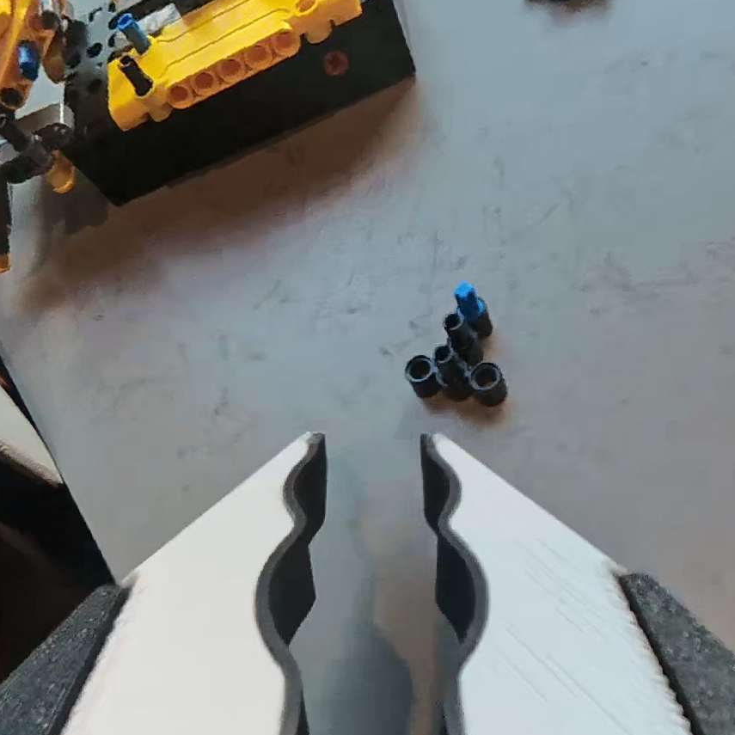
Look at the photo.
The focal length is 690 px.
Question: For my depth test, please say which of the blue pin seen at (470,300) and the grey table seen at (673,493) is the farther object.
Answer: the blue pin

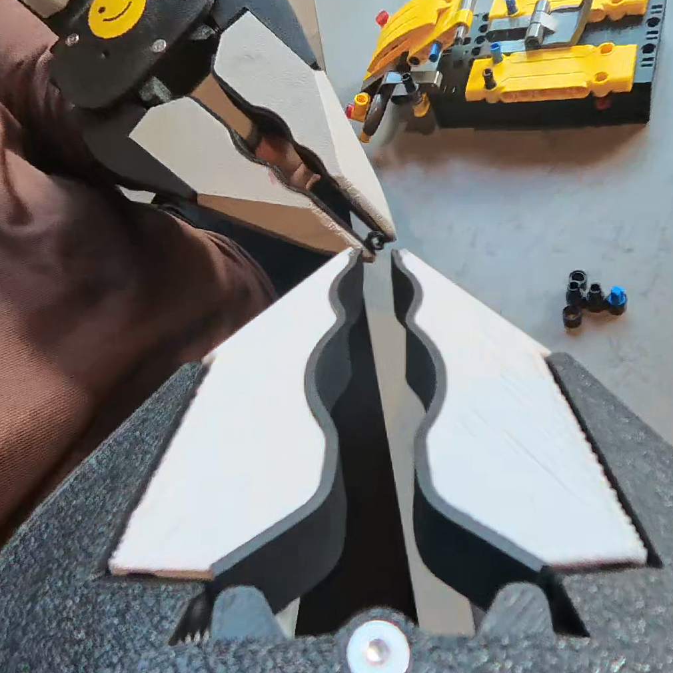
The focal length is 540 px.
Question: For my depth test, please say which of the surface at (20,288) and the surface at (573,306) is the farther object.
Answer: the surface at (20,288)

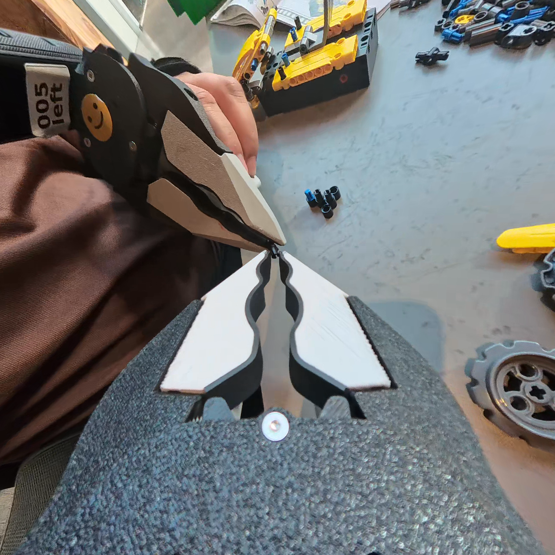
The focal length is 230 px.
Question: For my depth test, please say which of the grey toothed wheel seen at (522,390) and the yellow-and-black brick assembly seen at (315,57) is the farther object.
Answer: the yellow-and-black brick assembly

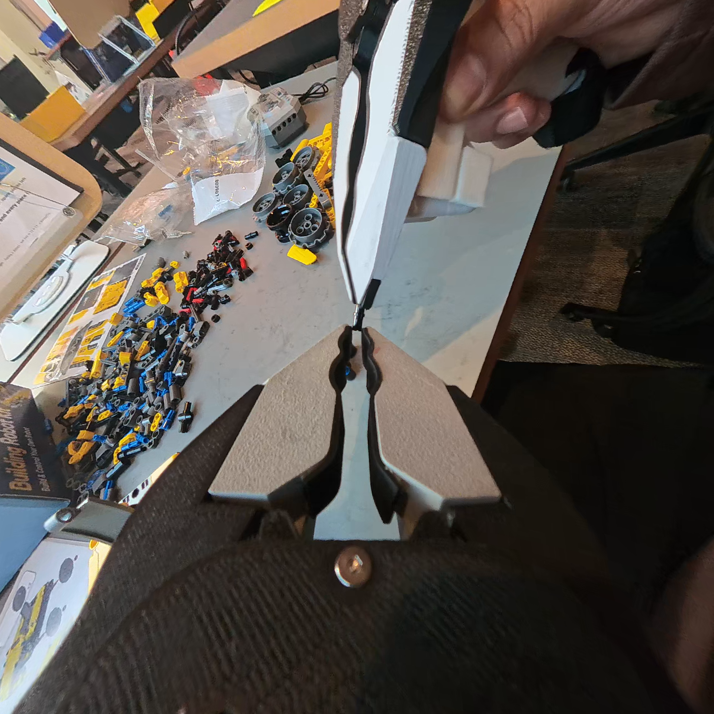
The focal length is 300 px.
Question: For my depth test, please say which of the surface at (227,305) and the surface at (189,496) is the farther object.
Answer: the surface at (227,305)

